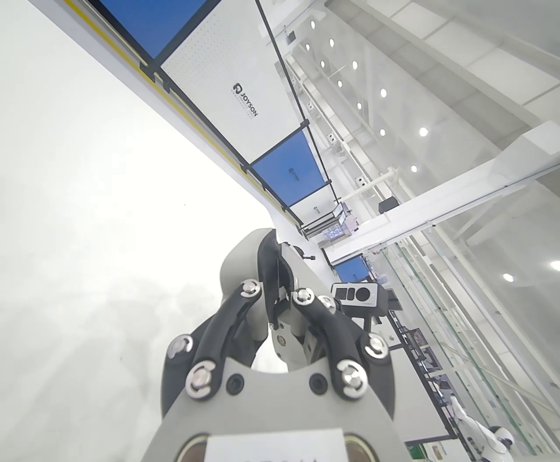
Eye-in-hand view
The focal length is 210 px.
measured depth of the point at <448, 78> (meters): 3.39
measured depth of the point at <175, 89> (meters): 1.82
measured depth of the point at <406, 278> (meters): 5.15
